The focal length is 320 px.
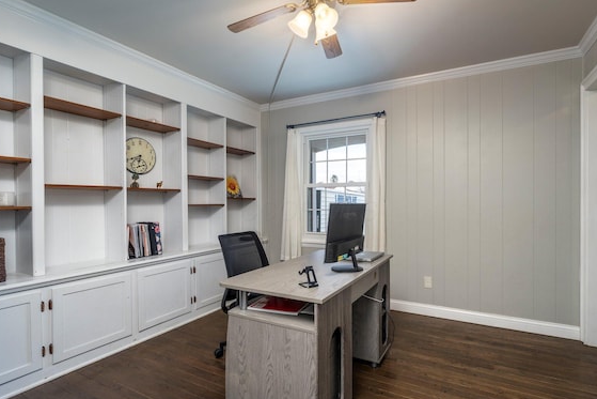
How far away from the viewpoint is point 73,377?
7.55 feet

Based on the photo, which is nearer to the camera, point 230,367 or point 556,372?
point 230,367

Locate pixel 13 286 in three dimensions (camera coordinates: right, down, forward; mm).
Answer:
(-1827, 559, 2092)

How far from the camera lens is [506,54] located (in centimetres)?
295

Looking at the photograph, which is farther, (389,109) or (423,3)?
(389,109)

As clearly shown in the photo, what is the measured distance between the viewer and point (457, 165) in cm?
330

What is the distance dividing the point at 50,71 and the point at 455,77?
12.1ft

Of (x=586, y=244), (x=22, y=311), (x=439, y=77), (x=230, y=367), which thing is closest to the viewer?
(x=230, y=367)

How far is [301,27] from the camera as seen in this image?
196 centimetres

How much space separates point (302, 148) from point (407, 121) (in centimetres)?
139

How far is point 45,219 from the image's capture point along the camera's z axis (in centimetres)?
264

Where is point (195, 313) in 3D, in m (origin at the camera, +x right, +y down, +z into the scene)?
(-1.10, 1.23, 3.43)

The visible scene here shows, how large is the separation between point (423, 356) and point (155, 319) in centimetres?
240

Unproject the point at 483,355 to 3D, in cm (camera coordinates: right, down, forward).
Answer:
(150, 127, 250)

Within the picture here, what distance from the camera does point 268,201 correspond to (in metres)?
4.56

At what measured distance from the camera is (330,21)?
194 cm

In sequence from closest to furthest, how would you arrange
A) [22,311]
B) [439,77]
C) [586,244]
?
[22,311] → [586,244] → [439,77]

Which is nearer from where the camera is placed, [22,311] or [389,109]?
[22,311]

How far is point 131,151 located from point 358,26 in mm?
2399

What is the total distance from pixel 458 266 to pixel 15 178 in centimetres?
398

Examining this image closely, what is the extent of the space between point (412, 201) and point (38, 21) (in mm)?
3571

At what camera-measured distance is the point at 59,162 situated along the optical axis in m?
2.75

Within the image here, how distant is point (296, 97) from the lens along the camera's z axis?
4259 millimetres
